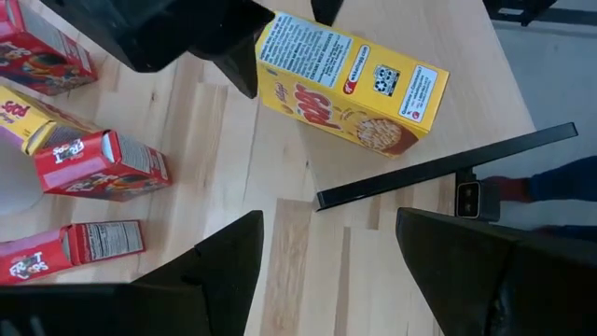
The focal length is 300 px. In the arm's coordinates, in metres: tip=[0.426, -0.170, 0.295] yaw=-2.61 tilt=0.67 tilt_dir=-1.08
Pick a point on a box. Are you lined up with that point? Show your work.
Box: pixel (350, 79)
Going straight down, the gripper lands at: (303, 256)
Gap right in the picture ≈ 0.023 m
Gap up in the picture ≈ 0.098 m
Picture right, in the arm's axes = (cos(yaw), sin(yaw)) = (cos(-2.61), sin(-2.61)) = (-0.862, -0.507)
Picture up, in the arm's axes = (-sin(yaw), cos(yaw)) = (0.507, -0.862)
Move = gap right · picture right + gap up · picture up = 0.023 · (-0.862, -0.507) + 0.098 · (0.507, -0.862) = (0.030, -0.096) m
Goal = tip + move = (0.426, -0.170) + (0.030, -0.096) = (0.456, -0.266) m
Length of the move = √(0.030² + (-0.096)²) = 0.101 m
Lined up (within 0.02 m)? 0.101 ≥ 0.02, so no
